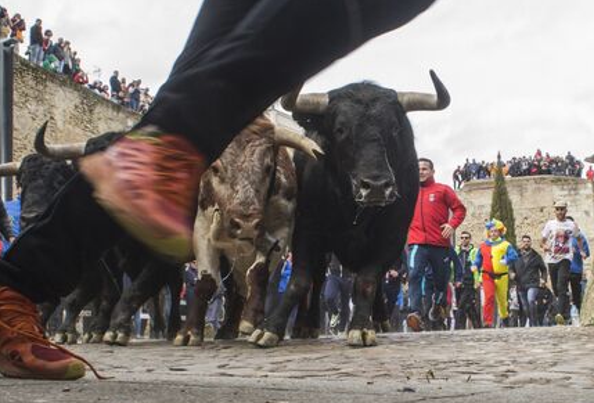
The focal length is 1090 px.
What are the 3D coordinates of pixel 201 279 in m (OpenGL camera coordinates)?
(-0.67, -0.54, -7.65)

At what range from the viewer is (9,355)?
292cm

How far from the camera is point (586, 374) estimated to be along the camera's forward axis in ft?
13.2

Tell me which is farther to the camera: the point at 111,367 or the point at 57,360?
the point at 111,367

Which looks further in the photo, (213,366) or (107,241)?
(213,366)

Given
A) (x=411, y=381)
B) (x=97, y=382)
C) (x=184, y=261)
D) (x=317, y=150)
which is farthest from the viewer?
(x=317, y=150)

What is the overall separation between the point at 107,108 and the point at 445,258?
30169 millimetres

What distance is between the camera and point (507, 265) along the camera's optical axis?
55.1 feet

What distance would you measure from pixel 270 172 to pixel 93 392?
5.03 meters

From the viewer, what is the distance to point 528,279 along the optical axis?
17340 millimetres

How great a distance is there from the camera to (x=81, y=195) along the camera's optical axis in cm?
226

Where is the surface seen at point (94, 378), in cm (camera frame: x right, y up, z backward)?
(-61, -53, -329)

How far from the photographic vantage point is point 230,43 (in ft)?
6.53

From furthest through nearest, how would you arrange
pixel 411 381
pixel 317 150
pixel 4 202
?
1. pixel 4 202
2. pixel 317 150
3. pixel 411 381

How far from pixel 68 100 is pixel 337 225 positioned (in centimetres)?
3241

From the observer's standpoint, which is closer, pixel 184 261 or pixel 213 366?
pixel 184 261

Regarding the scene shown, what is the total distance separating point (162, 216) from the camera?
1.82 meters

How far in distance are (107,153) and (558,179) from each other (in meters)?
58.3

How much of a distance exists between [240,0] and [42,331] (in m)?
1.08

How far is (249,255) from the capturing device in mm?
7797

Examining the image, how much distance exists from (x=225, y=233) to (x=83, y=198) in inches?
211

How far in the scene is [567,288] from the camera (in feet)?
51.2

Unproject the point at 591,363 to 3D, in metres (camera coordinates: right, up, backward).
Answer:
(1.27, -0.70, -4.67)
